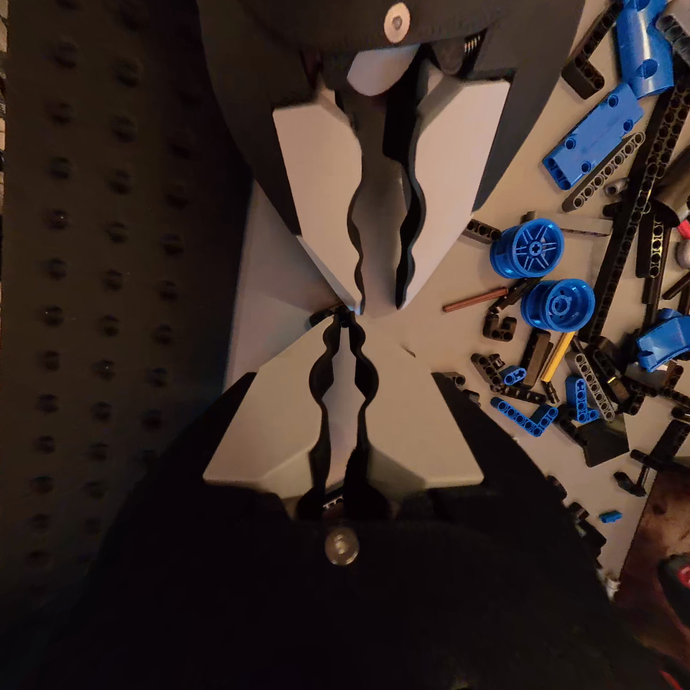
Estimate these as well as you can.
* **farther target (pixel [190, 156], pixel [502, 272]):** pixel [502, 272]
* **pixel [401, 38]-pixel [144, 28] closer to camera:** pixel [401, 38]
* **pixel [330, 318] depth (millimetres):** 126
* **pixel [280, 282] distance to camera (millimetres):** 163
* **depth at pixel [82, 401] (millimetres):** 141
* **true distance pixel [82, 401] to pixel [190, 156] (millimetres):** 127
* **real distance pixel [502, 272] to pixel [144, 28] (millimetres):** 205
